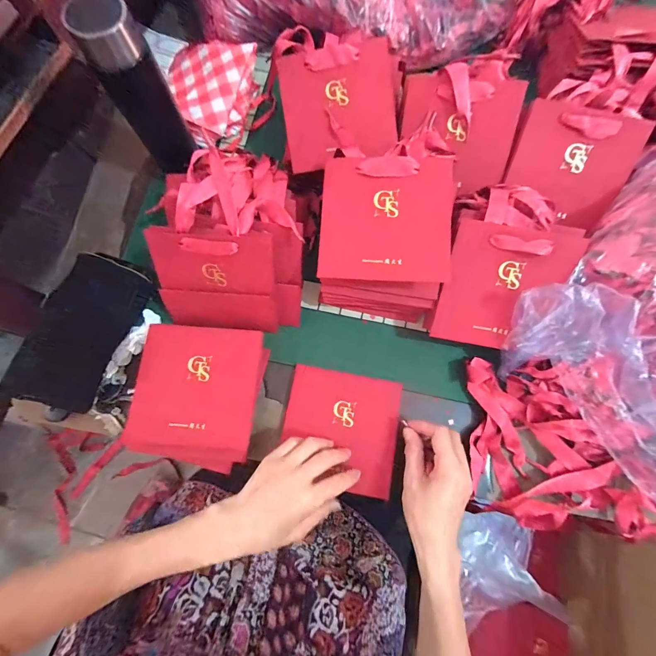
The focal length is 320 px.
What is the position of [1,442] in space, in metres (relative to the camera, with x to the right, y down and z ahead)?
(-0.787, 0.276, 0.774)

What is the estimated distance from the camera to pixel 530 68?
0.551 meters

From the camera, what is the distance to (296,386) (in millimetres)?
413

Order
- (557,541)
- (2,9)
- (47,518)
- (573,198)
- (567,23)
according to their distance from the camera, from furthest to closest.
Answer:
(47,518) > (557,541) > (567,23) > (573,198) > (2,9)

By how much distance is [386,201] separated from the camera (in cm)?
35.6

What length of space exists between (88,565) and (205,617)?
140 mm

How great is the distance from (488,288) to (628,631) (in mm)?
654

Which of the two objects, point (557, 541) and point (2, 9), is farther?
point (557, 541)

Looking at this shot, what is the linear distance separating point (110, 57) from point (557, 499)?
2.253 feet

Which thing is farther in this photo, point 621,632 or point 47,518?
point 47,518

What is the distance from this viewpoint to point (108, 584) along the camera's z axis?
0.288 meters

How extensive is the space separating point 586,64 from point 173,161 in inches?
22.81

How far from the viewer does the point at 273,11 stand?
18.79 inches

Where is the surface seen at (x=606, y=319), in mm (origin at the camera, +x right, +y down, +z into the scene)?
(282, -8, 325)

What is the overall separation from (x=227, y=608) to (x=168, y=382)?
26.3cm

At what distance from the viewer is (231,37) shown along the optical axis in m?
0.502

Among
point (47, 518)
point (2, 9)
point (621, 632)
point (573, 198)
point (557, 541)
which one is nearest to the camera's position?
point (2, 9)

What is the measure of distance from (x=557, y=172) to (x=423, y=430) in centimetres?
36.7

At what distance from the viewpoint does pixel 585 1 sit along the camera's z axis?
46.5cm

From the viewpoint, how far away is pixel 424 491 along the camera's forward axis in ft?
1.085

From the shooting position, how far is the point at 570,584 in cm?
64.5

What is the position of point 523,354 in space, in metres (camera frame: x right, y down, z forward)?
(0.233, 0.031, 0.382)

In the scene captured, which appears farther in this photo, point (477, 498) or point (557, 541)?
point (557, 541)
